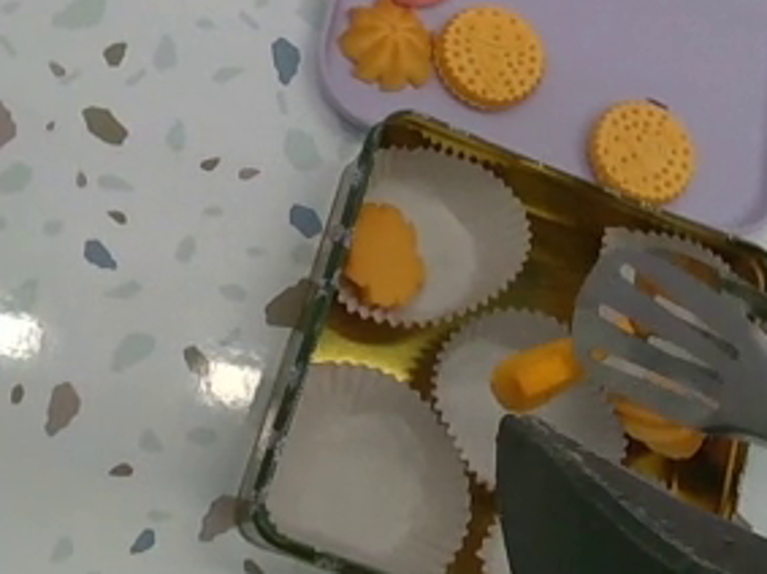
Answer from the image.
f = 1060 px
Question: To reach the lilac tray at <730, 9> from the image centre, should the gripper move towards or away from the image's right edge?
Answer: towards

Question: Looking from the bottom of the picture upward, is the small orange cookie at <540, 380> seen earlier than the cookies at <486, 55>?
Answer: yes

